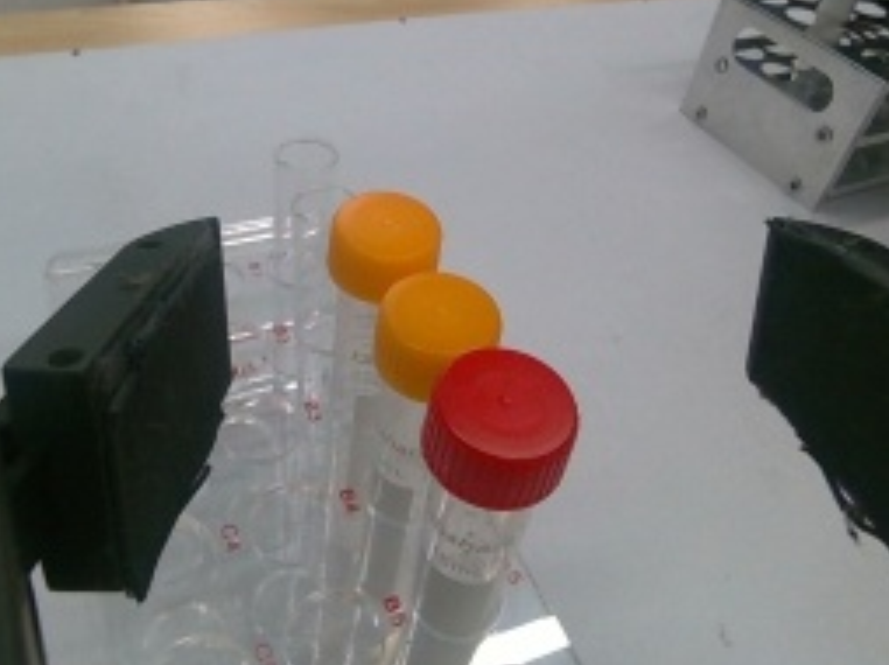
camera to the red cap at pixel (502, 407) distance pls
approximately 10.4 centimeters
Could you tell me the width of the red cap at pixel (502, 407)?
approximately 2.0 centimeters
